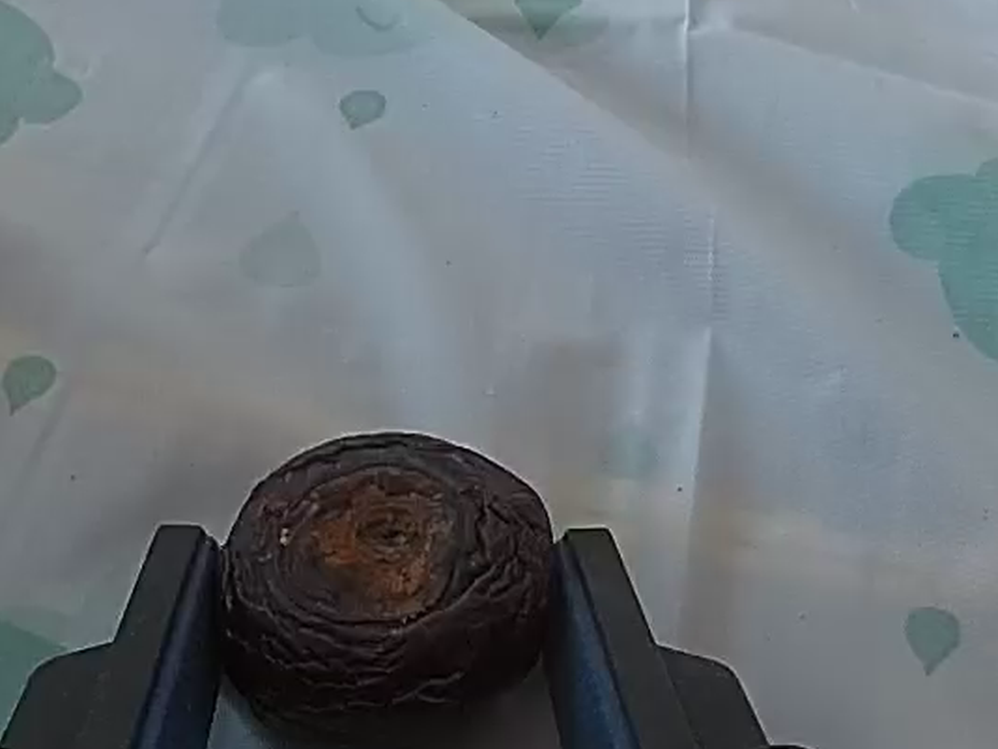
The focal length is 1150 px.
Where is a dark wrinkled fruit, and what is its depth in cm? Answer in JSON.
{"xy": [387, 615], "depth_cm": 10.5}
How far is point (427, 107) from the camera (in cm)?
17.8
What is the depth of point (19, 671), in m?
0.121
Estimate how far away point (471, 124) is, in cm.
17.6
